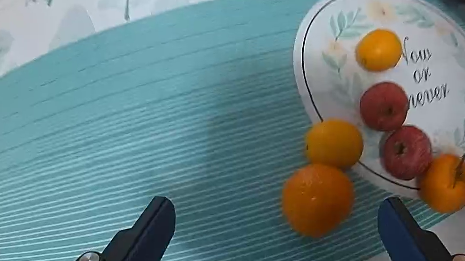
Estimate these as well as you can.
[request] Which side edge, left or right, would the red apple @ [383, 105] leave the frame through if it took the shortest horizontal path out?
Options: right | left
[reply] right
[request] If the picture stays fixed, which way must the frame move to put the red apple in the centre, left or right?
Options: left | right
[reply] right
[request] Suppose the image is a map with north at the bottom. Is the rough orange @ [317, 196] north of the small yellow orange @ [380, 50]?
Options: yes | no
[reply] yes
